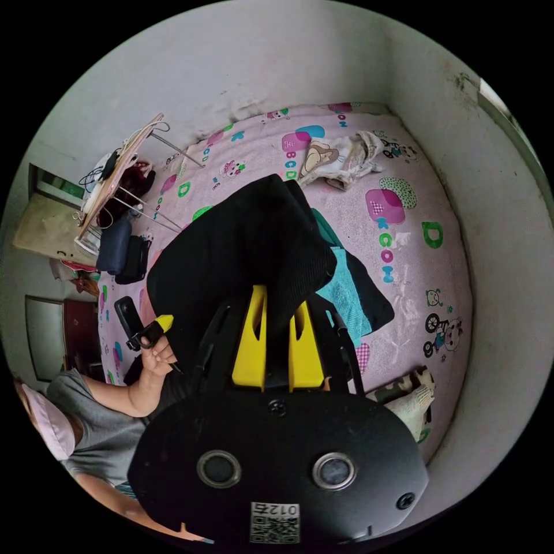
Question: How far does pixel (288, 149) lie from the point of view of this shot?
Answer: approx. 62.8 cm

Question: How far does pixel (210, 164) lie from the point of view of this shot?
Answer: approx. 76.2 cm

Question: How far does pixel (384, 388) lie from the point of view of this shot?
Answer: approx. 37.6 cm

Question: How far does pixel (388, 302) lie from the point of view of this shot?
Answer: approx. 32.5 cm

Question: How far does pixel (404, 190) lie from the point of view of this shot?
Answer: approx. 45.6 cm

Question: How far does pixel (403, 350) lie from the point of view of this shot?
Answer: approx. 40.3 cm

